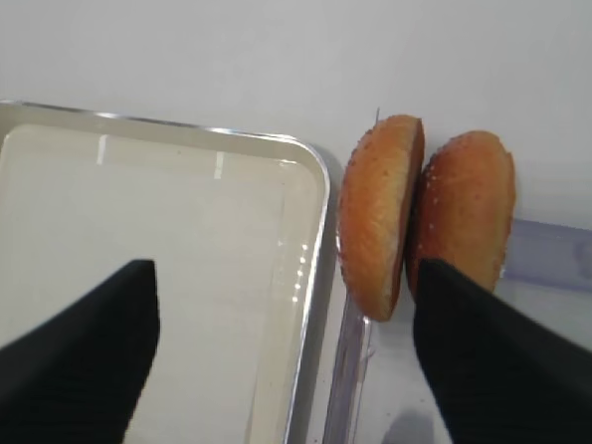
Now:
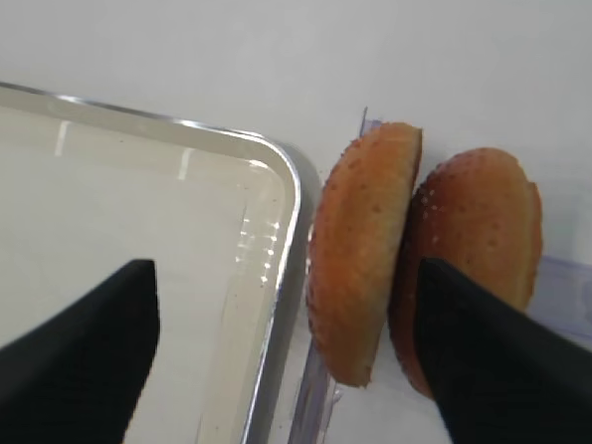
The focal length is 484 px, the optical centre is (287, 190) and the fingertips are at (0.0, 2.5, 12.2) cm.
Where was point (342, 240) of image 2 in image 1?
[361, 198]
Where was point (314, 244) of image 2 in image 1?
[341, 207]
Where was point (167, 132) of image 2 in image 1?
[210, 141]
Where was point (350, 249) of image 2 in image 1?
[368, 204]
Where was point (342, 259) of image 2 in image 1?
[362, 211]
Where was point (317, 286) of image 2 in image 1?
[345, 237]
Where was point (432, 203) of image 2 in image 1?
[432, 175]
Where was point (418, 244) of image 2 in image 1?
[423, 206]
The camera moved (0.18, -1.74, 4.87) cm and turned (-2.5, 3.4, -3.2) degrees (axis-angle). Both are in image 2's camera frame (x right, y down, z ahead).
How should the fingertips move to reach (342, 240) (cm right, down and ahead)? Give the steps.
Same point in image 1: (361, 198)
Lens distortion: small
Without the rotation = (361, 198) rotated by (2.5, -3.4, 3.2) degrees = (332, 180)
Parallax in y = 180 − 240 = -60 px
Pixels from centre = 180 − 190 = -10 px
Depth = (focal length × move down − pixels from centre × move ahead) ÷ parallax = (484 × (-1.74) − (-10) × 4.87) ÷ (-60) = (-842.16 − (-48.7)) ÷ (-60) = -793.46 ÷ (-60) = 13.2 cm
Right of the camera = (x − centre x) × depth ÷ focal length = (342 − 287) × 13.2 ÷ 484 = 1.5 cm
Down from the camera = (y − centre y) × depth ÷ focal length = (240 − 190) × 13.2 ÷ 484 = 1.4 cm
Offset = (right, down, depth) − fingertips = (1.5, 1.4, 13.2) − (0.0, 2.5, 12.2) = (1.5, -1.1, 1.0) cm
Between the fingers? maybe
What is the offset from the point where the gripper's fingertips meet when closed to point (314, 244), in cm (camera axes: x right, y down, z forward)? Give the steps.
Same point in image 1: (341, 207)
Lens distortion: small
Without the rotation = (341, 207) rotated by (2.5, -3.4, 3.2) degrees = (312, 188)
Parallax in y = 188 − 244 = -56 px
Pixels from centre = 188 − 190 = -2 px
Depth = (focal length × move down − pixels from centre × move ahead) ÷ parallax = (484 × (-1.74) − (-2) × 4.87) ÷ (-56) = (-842.16 − (-9.74)) ÷ (-56) = -832.42 ÷ (-56) = 14.9 cm
Right of the camera = (x − centre x) × depth ÷ focal length = (314 − 287) × 14.9 ÷ 484 = 0.8 cm
Down from the camera = (y − centre y) × depth ÷ focal length = (244 − 190) × 14.9 ÷ 484 = 1.7 cm
Offset = (right, down, depth) − fingertips = (0.8, 1.7, 14.9) − (0.0, 2.5, 12.2) = (0.8, -0.8, 2.7) cm
Between the fingers? no
